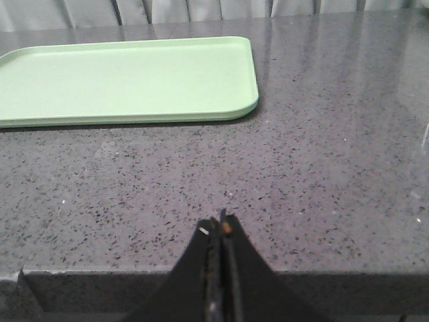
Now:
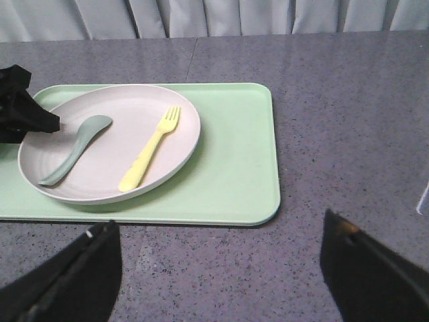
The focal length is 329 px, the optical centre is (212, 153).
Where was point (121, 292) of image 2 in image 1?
[74, 173]
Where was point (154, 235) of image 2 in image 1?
[119, 134]
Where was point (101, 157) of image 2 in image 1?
[69, 86]
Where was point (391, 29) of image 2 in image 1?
[366, 9]
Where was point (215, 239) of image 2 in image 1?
[187, 133]
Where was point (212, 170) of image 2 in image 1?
[187, 90]
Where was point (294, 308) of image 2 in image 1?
[275, 173]
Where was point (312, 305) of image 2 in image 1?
[295, 170]
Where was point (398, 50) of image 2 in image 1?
[373, 20]
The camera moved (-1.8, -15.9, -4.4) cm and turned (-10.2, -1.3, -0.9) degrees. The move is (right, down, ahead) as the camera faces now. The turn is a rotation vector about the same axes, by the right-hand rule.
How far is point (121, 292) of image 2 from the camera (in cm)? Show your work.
In image 1: (74, 173)
Lens distortion: small
With the camera's turn undone = (74, 173) rotated by (10.2, 1.3, 0.9) degrees = (82, 112)
Parallax in y = 112 - 292 = -180 px
Pixels from centre = 112 - 153 = -41 px
Depth = (focal length * move down - pixels from centre * move ahead) / parallax = (329 * (-15.9) - (-41) * (-4.4)) / (-180) = (-5231.1 - 180.4) / (-180) = -5411.5 / (-180) = 30.1 cm
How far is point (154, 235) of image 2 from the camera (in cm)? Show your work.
In image 1: (119, 134)
Lens distortion: small
With the camera's turn undone = (119, 134) rotated by (10.2, 1.3, 0.9) degrees = (125, 73)
Parallax in y = 73 - 235 = -162 px
Pixels from centre = 73 - 153 = -80 px
Depth = (focal length * move down - pixels from centre * move ahead) / parallax = (329 * (-15.9) - (-80) * (-4.4)) / (-162) = (-5231.1 - 352) / (-162) = -5583.1 / (-162) = 34.5 cm
